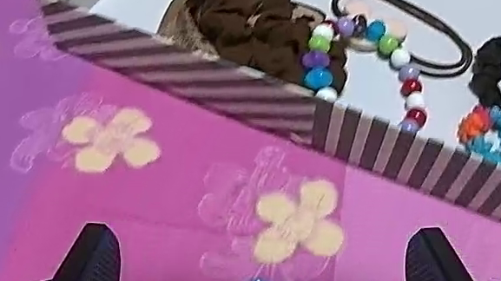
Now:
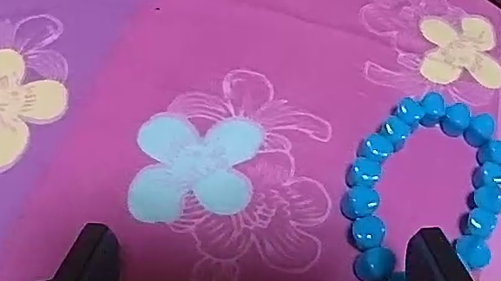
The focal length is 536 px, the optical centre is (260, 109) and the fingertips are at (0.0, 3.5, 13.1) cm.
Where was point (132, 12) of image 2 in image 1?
[10, 236]
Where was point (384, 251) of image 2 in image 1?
out of view
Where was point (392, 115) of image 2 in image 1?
out of view
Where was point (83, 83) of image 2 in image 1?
out of view
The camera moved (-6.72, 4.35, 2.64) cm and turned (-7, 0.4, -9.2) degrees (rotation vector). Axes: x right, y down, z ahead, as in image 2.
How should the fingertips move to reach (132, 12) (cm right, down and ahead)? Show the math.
Same point in image 1: (10, 236)
Lens distortion: too large to triangulate
Estimated depth ≈ 17.8 cm
Right of the camera ≈ -4.4 cm
Down from the camera ≈ -3.3 cm
Offset = (right, down, depth) − fingertips = (-4.4, -3.3, 17.8) − (0.0, 3.5, 13.1) = (-4.4, -6.8, 4.7) cm
Would the fingertips close on that exact spot? no
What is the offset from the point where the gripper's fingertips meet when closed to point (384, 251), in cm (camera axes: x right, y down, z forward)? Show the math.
Same point in image 1: out of view, so can't triangulate
Estimated depth ≈ 14.1 cm
Right of the camera ≈ 3.4 cm
Down from the camera ≈ 3.9 cm
Offset = (right, down, depth) − fingertips = (3.4, 3.9, 14.1) − (0.0, 3.5, 13.1) = (3.4, 0.4, 1.0) cm
Would the fingertips close on that exact spot? maybe
